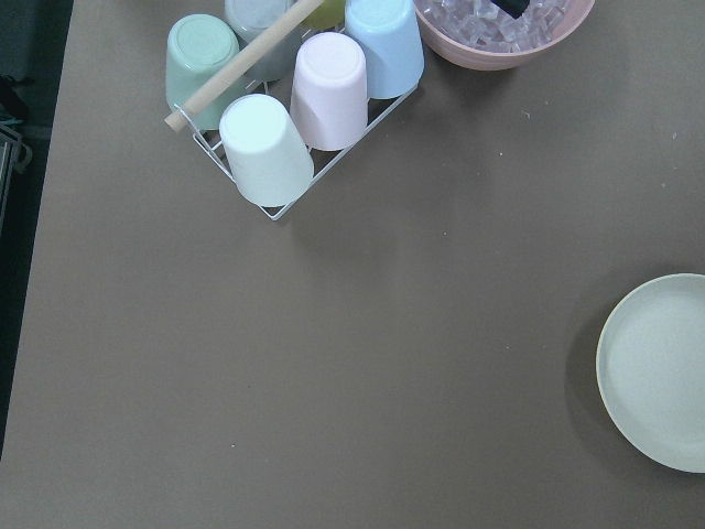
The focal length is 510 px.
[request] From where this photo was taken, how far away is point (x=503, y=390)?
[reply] 54.1 centimeters.
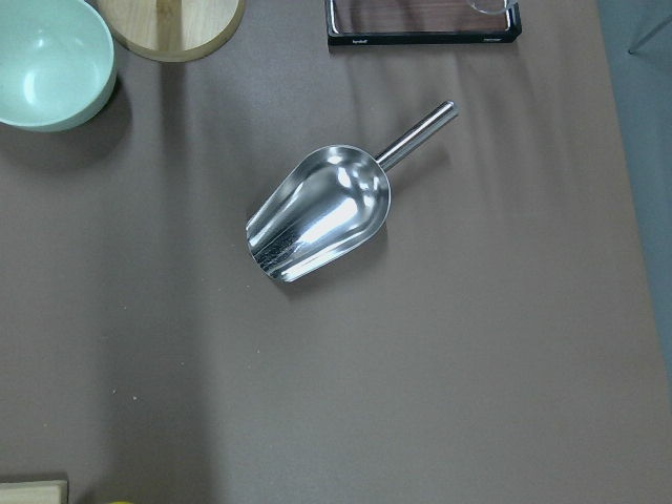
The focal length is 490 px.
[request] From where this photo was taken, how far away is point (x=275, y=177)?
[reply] 49.0 centimeters.
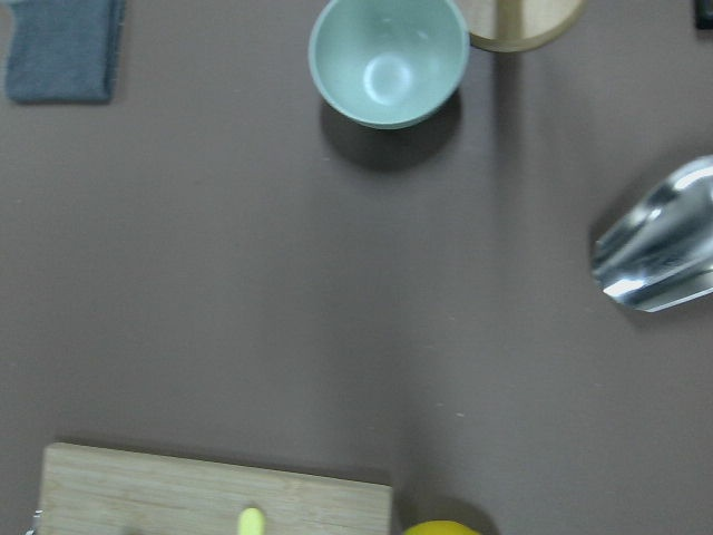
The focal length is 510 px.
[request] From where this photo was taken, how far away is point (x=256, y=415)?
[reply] 47.8 centimeters.
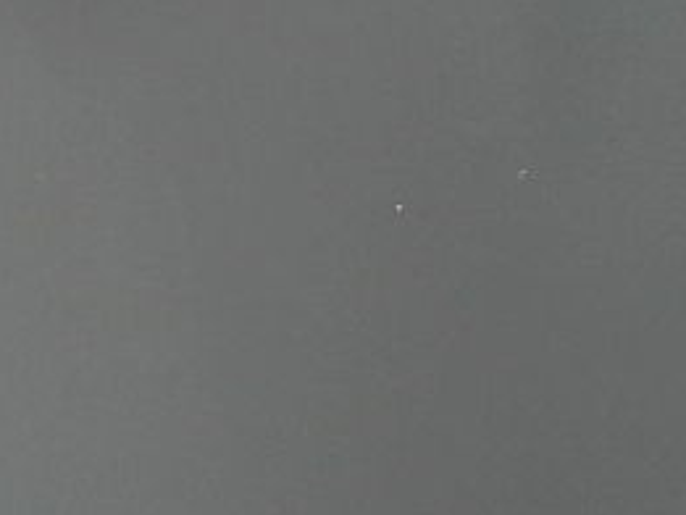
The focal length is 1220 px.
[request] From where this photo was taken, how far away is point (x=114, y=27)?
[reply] 35.9 centimeters.
